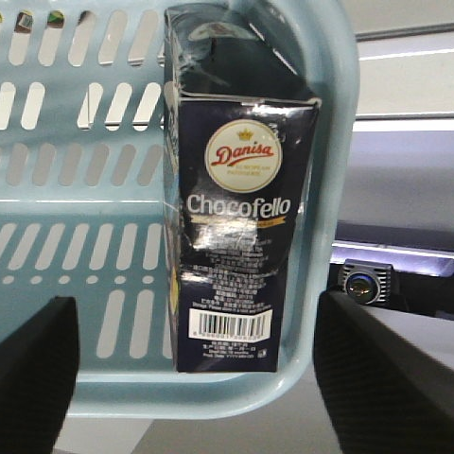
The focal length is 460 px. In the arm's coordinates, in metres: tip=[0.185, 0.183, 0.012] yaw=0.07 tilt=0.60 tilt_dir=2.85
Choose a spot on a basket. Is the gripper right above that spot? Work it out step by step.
Basket: at (5, 188)
Where the gripper would land: (274, 274)
Gap right in the image ≈ -0.224 m
Gap up in the image ≈ 0.008 m
Image right, in the arm's axes = (cos(yaw), sin(yaw)) = (cos(0.07), sin(0.07)) = (0.998, 0.070)
Image up, in the arm's axes = (-sin(yaw), cos(yaw)) = (-0.070, 0.998)
Move = gap right · image right + gap up · image up = -0.224 · (0.998, 0.070) + 0.008 · (-0.070, 0.998) = (-0.224, -0.008) m
Target = tip + move = (0.185, 0.183) + (-0.224, -0.008) = (-0.039, 0.175) m
Distance to move = √((-0.224)² + (-0.008)²) = 0.224 m
Lined up (within 0.02 m)? 0.224 ≥ 0.02, so no
